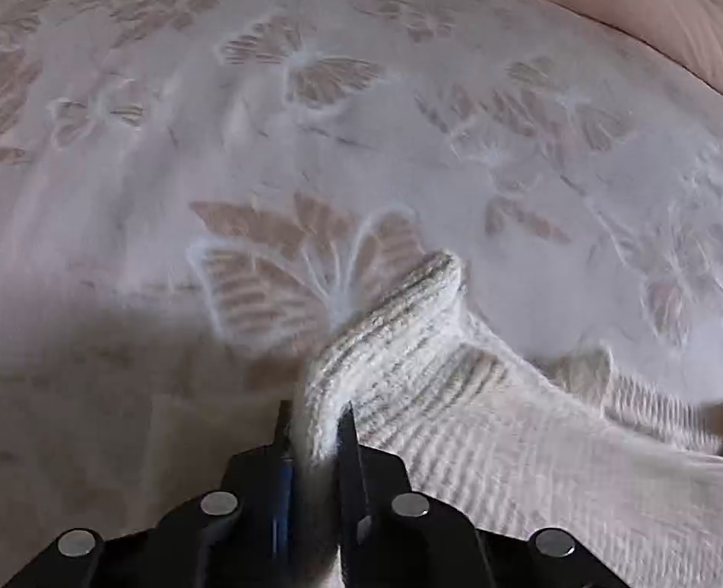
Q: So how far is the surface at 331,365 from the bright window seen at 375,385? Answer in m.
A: I can't spot any bright window.
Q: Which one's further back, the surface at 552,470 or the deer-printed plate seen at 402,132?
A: I can't spot any deer-printed plate.
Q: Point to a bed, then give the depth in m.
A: 90,179, 0.203 m
